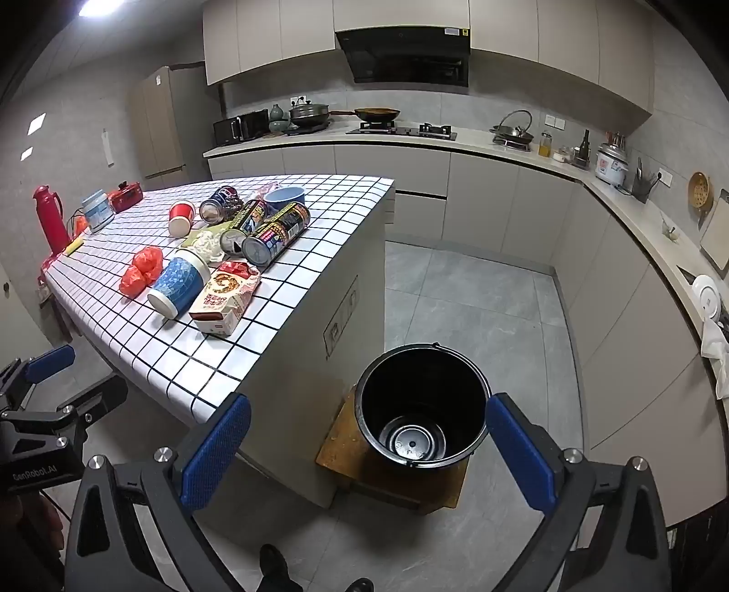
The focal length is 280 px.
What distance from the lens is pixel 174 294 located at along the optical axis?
30.8cm

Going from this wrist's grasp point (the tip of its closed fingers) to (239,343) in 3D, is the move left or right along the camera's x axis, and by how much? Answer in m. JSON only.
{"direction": "left", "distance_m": 0.147}

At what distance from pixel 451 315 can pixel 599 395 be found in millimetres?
913

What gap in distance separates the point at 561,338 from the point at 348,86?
2.409 meters

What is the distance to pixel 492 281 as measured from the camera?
1.722 metres

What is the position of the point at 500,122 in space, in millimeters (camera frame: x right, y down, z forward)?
(1010, -1448, 1573)

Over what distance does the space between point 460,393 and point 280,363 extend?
38.3 cm

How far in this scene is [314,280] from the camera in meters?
0.382

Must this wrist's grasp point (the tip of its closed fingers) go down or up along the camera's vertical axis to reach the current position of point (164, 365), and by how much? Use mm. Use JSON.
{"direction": "down", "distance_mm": 25}

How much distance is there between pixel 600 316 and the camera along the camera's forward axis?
991 mm

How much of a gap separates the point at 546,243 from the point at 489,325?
79.1cm

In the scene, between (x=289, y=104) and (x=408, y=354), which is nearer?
(x=408, y=354)

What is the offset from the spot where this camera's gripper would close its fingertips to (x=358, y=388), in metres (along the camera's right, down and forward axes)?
(-0.015, 0.093, 0.352)

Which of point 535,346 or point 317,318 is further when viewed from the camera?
point 535,346

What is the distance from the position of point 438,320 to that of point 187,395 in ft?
4.544

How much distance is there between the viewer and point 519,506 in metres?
0.787

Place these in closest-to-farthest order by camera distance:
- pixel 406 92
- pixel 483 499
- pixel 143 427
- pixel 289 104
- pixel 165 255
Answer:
pixel 165 255
pixel 483 499
pixel 143 427
pixel 406 92
pixel 289 104

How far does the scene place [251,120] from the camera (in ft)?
6.135

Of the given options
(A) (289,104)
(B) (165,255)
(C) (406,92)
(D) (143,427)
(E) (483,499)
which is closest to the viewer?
(B) (165,255)

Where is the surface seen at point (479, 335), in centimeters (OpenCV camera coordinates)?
(59.8, 11.5, 140.8)

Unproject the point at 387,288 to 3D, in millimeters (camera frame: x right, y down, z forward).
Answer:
(128, -153, 1704)

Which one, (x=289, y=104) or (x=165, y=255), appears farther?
(x=289, y=104)

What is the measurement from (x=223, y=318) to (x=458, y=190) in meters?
1.707

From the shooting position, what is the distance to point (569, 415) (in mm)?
1020

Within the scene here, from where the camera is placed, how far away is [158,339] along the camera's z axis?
0.984 ft

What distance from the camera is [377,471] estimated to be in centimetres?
58.9

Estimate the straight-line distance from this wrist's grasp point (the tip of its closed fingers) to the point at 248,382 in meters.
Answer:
0.197
